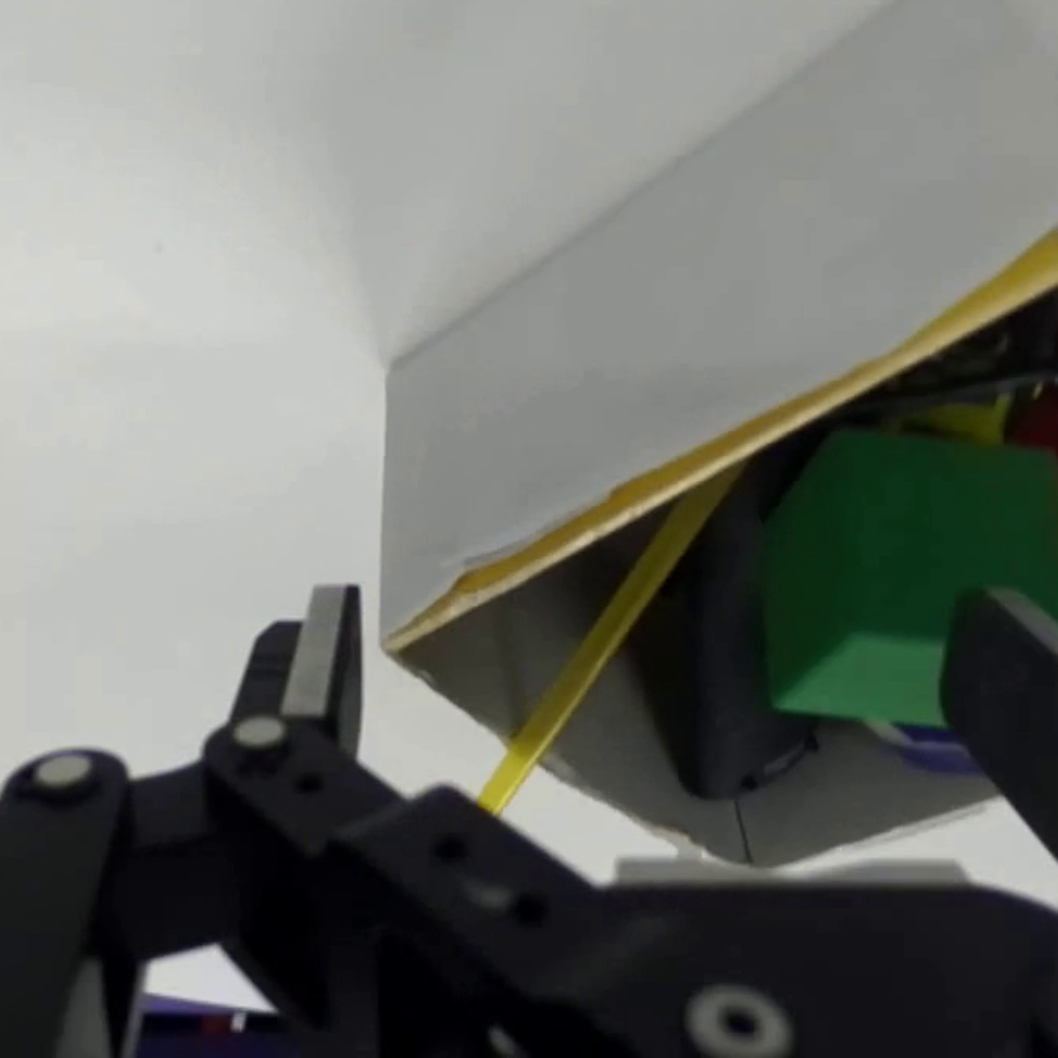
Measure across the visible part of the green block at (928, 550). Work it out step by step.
True size ≈ 6.3 cm
Edges: (913, 723), (939, 439)
Apparent size = √((939 - 913)² + (723 - 439)²) = 285 px
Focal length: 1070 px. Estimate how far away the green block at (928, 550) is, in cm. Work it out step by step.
Distance from the camera = focal length · true size / apparent size = 1070 · 6.3 / 285 = 23.7 cm
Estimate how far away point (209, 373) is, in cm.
31.8
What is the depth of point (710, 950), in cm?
7.8
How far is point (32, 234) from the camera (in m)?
0.28
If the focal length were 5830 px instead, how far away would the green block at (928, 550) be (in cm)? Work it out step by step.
Distance from the camera = focal length · true size / apparent size = 5830 · 6.3 / 285 = 128.9 cm
